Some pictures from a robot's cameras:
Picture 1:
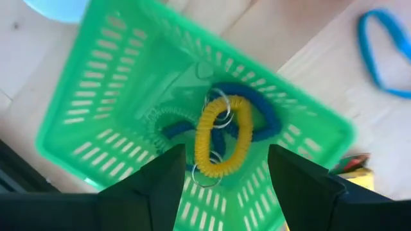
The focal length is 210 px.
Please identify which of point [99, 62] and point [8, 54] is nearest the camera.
Point [99, 62].

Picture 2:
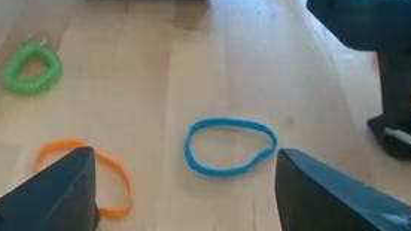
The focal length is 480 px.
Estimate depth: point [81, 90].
~35.6 centimetres.

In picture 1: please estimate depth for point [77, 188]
~19.8 centimetres.

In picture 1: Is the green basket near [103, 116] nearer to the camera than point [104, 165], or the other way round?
Point [104, 165].

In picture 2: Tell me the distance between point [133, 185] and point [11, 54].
~16.1 centimetres.

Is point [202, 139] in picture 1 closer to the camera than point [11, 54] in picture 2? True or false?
True.

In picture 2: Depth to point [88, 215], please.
~9.4 centimetres.

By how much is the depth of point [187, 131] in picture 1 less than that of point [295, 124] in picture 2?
20.0 centimetres.

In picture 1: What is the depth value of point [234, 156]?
~14.9 centimetres.

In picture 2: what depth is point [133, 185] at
~30.2 centimetres.

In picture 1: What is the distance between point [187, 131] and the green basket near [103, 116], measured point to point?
~6.8 centimetres.

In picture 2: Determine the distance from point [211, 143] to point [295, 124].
~6.9 centimetres.

